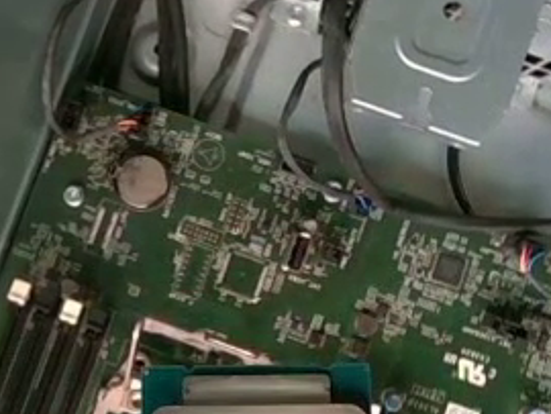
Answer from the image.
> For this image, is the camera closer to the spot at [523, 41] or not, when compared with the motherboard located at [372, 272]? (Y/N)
Y
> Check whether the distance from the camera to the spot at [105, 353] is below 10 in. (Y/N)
N
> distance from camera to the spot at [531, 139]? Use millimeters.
334 mm
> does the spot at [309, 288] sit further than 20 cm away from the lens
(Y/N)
Y
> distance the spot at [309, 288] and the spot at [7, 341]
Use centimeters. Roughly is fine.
12 cm
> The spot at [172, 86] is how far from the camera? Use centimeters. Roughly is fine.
32 cm
